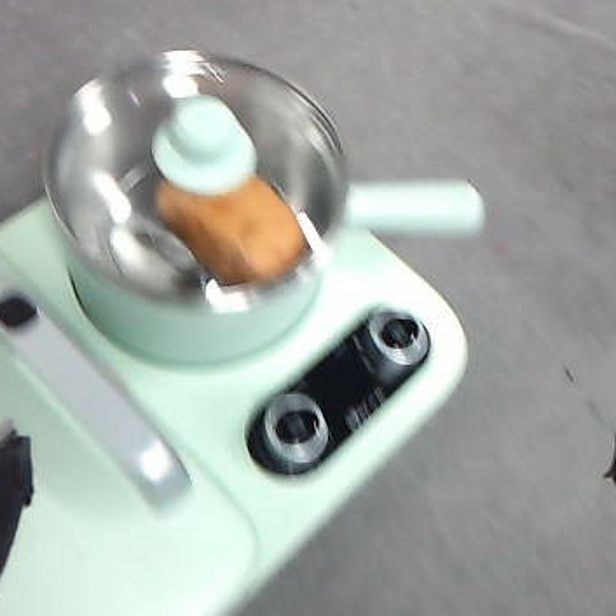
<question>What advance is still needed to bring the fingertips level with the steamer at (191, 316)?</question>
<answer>approximately 24.6 cm</answer>
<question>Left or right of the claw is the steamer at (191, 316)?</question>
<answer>left</answer>
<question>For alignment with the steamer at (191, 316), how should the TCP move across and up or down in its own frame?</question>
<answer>left by 6.6 cm, then down by 8.8 cm</answer>
